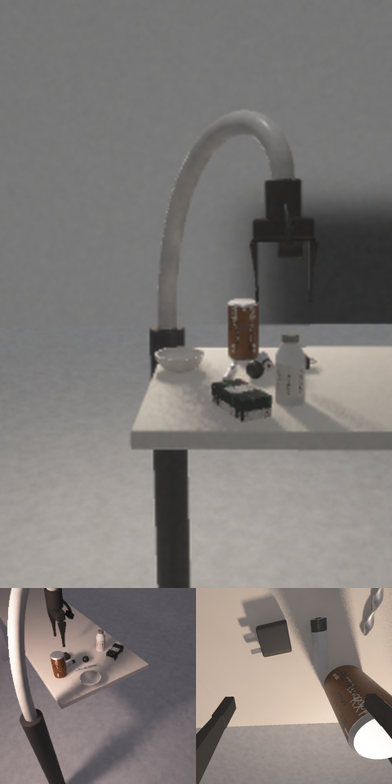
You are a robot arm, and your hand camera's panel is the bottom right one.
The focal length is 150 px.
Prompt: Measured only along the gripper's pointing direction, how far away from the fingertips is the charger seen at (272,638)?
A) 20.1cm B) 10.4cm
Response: B)

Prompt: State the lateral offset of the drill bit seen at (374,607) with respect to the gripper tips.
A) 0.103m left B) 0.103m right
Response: B)

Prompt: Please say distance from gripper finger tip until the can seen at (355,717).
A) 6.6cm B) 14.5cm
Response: A)

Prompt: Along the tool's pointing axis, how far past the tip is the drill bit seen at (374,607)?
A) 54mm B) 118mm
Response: B)

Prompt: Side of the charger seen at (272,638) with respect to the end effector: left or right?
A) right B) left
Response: B)

